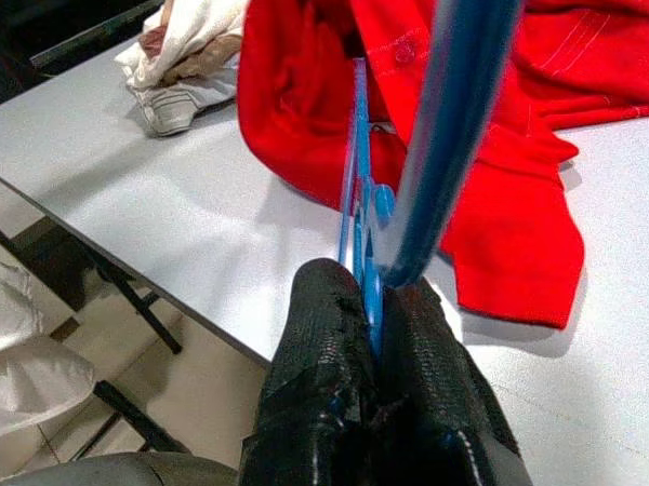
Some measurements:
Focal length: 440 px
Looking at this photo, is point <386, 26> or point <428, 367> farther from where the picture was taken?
point <386, 26>
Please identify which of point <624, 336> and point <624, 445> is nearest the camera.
point <624, 445>
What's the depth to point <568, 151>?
0.243m
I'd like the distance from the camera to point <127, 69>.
0.489m
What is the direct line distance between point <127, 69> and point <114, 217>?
0.222m
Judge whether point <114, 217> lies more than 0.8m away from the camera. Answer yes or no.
no
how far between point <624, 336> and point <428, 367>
0.153m
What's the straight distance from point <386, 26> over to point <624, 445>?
0.208m
